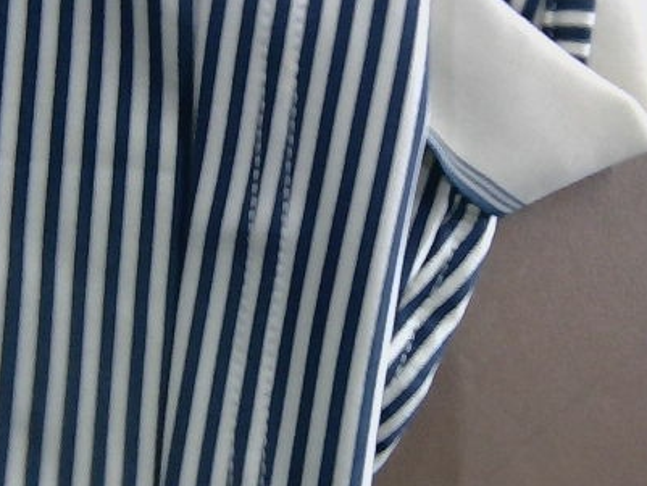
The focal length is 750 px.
So how far away from us is the surface at [610, 81] in this picture?
168 mm.
How far is the surface at [73, 354] from the surface at [546, 144]?
107 mm.
From where this photo was taken, how far away is the surface at [73, 354]?
146 mm.
Where along the depth axis is the surface at [480, 255], counting from the camera?
167 mm.
How far are the surface at [468, 307] and the surface at [480, 255] from each other?
13 mm.
What depth would a depth sensor at the camera report for the surface at [241, 446]?
148 mm.
From this vantage point, how far off is the surface at [50, 276]?
144 mm.
